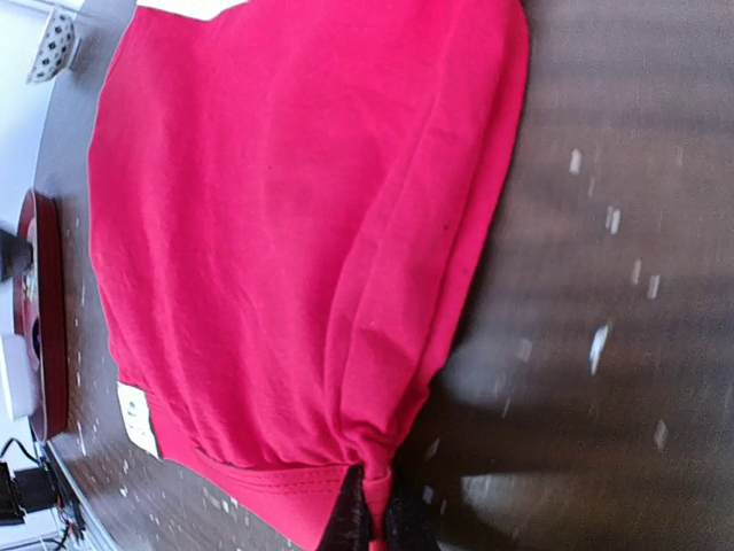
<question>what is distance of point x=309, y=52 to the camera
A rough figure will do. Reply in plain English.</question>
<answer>Point x=309, y=52 is at a depth of 10 centimeters.</answer>
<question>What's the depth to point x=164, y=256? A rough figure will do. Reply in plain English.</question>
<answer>Along the camera's viewing axis, point x=164, y=256 is 14 centimeters out.</answer>
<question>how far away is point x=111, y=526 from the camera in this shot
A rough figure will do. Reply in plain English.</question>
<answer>Point x=111, y=526 is at a depth of 24 centimeters.</answer>
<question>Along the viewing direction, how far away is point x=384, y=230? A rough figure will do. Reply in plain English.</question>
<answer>Judging by eye, point x=384, y=230 is 9 centimeters from the camera.</answer>
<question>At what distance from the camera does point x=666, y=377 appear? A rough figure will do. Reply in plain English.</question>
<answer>The depth of point x=666, y=377 is 6 centimeters.</answer>
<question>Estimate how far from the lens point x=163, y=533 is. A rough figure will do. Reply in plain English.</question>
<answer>Point x=163, y=533 appears at a camera distance of 18 centimeters.</answer>
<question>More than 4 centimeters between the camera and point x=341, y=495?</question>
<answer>Yes.</answer>
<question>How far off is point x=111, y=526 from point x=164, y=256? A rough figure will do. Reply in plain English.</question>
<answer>Between point x=164, y=256 and point x=111, y=526, the distance is 30 centimeters.</answer>
